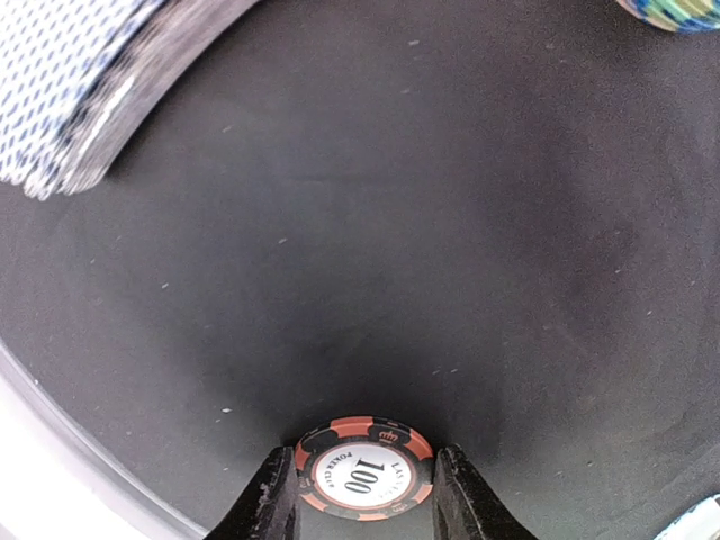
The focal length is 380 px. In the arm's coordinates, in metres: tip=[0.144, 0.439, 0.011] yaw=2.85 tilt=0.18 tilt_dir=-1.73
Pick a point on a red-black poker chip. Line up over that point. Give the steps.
Red-black poker chip: at (363, 466)
Going straight down, the gripper lands at: (367, 463)
Offset right in the image ~ 0.000 m
Offset up in the image ~ 0.005 m
Image right, in the arm's axes = (cos(yaw), sin(yaw)) = (cos(2.85), sin(2.85)) = (-0.958, 0.287)
Image up, in the arm's axes = (-sin(yaw), cos(yaw)) = (-0.287, -0.958)
Move = offset right * image right + offset up * image up = 0.000 * (-0.958, 0.287) + 0.005 * (-0.287, -0.958) = (-0.001, -0.005) m
New position = tip + move = (0.144, 0.439) + (-0.001, -0.005) = (0.143, 0.434) m
Length of the move = sqrt((-0.001)**2 + (-0.005)**2) = 0.005 m
Lined up before the move (within 0.02 m)? 0.005 < 0.02, so yes
